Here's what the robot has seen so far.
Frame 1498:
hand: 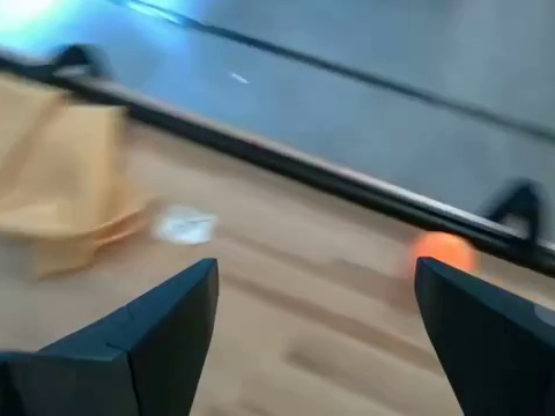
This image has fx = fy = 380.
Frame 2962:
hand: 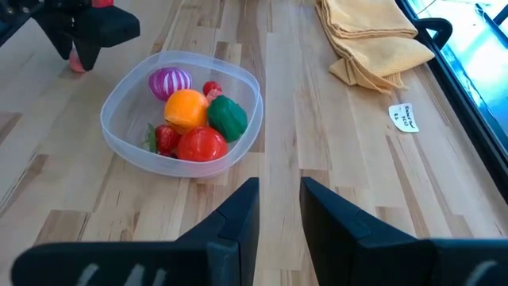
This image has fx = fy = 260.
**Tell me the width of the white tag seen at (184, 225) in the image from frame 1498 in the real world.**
My estimate is 4.1 cm.

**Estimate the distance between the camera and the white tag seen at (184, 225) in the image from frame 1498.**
I'd say 39.2 cm.

